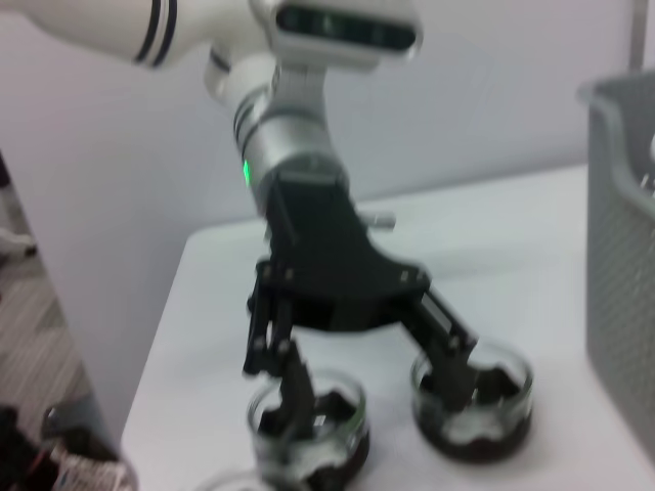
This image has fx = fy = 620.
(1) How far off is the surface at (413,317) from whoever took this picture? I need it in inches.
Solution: 13.2 inches
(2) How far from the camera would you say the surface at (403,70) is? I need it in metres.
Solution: 0.722 metres
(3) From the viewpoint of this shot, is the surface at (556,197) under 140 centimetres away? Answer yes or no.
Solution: Yes
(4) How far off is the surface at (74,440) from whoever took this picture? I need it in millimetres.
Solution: 1505 millimetres
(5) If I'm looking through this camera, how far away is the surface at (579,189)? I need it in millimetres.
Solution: 718 millimetres
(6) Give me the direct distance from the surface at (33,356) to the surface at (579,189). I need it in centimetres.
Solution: 186.7 centimetres
